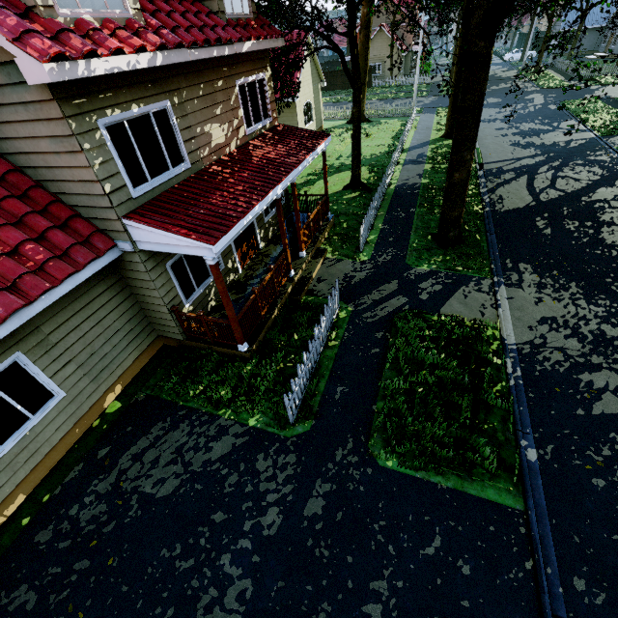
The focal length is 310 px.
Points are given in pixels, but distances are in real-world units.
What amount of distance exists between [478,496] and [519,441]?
1.49 metres

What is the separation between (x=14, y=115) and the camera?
17.3ft

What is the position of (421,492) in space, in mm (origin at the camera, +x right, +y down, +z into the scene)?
(2024, 3309, 5559)

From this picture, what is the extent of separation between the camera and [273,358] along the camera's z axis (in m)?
7.96

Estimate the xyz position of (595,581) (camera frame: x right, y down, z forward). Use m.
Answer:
(4.22, 4.02, 4.56)

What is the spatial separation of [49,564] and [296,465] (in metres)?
4.37

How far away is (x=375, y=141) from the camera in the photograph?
2277cm

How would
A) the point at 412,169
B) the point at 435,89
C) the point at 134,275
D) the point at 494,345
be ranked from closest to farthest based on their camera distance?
the point at 134,275, the point at 494,345, the point at 412,169, the point at 435,89

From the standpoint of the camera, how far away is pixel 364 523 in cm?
527

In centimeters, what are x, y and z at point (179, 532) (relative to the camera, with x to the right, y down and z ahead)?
(-226, 389, 538)

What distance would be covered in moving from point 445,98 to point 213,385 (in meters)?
39.5

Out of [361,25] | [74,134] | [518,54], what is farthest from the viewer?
[518,54]

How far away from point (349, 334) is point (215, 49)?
25.3ft

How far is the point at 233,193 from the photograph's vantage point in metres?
7.30

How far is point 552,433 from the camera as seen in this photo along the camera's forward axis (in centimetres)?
621

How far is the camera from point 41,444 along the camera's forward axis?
6180mm

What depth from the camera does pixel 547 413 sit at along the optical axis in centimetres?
651

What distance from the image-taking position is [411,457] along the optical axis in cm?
604

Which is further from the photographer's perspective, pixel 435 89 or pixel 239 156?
pixel 435 89

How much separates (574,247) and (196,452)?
13411 millimetres

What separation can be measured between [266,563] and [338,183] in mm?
16472

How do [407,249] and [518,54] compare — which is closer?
[407,249]

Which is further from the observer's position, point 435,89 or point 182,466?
point 435,89
